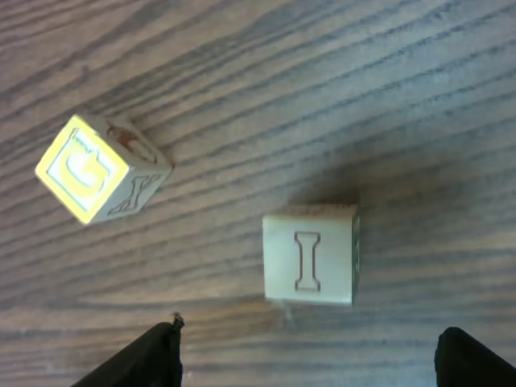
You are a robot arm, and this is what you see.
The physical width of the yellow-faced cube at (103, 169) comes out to 4 cm.
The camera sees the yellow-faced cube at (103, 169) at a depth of 14 cm.
